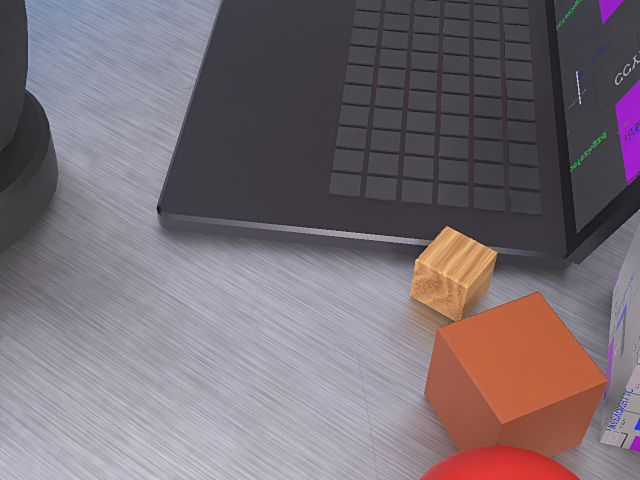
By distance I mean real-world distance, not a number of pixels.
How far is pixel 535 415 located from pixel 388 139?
0.206 meters

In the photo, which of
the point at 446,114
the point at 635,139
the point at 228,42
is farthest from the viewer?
the point at 228,42

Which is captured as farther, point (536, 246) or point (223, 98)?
point (223, 98)

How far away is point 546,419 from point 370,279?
0.128 metres

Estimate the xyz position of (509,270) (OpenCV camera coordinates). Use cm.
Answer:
(9.6, 1.6, 49.7)

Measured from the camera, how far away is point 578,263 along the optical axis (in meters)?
0.490

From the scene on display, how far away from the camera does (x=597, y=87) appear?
52.6 centimetres

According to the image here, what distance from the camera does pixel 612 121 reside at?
497 mm

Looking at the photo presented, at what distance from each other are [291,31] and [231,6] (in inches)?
1.82

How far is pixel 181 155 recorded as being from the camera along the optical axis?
0.528 m

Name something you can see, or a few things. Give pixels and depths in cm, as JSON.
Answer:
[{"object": "cube", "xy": [452, 274], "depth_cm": 45.5}]

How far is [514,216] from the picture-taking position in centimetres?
50.6

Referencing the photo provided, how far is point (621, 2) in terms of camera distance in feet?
1.763

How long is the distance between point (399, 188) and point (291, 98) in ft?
0.305

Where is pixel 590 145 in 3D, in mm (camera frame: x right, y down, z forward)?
(141, -49, 508)

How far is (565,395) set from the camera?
38.6cm

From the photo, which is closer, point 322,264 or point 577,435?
point 577,435

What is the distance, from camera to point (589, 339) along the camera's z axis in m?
0.468
